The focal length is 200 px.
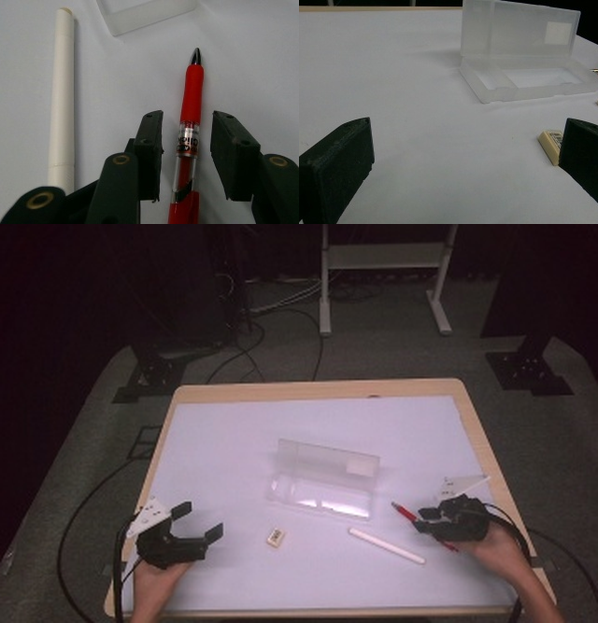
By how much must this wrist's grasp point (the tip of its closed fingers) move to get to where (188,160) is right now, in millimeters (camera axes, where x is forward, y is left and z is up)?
(-7, -2, -17)

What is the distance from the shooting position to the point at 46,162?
121 millimetres

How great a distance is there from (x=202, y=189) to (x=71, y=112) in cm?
8.9

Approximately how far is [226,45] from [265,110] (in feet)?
0.174

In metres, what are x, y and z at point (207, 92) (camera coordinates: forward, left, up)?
(0.125, -0.037, 0.013)

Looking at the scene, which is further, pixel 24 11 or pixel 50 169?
pixel 24 11

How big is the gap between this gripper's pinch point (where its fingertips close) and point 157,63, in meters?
0.052

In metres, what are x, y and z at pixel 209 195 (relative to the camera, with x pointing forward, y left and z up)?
(0.103, -0.031, -0.044)

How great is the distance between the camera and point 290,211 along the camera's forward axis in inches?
1.76

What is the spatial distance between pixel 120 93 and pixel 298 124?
0.360 ft

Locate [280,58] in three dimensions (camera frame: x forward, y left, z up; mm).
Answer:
(128, -88, 36)

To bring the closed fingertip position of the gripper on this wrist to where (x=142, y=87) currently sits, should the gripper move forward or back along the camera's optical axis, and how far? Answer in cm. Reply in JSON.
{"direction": "forward", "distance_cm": 2.1}

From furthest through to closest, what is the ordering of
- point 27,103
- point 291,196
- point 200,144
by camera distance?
point 27,103
point 200,144
point 291,196

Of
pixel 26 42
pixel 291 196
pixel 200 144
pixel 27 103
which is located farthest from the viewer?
pixel 26 42

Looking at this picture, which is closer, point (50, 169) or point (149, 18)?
point (50, 169)

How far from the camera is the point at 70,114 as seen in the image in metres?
0.127

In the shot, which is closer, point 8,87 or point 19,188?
point 19,188

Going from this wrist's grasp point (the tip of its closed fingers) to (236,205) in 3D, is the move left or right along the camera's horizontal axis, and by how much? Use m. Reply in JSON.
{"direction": "right", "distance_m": 0.026}

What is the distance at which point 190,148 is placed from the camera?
0.345 feet

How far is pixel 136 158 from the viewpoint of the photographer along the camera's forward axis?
0.068 metres

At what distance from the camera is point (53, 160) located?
0.115 metres

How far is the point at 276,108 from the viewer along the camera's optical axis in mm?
116

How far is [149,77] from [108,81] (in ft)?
0.092

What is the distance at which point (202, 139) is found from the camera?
0.115 metres

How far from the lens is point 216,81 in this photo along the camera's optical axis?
12.8cm

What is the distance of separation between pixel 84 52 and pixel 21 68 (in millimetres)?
45
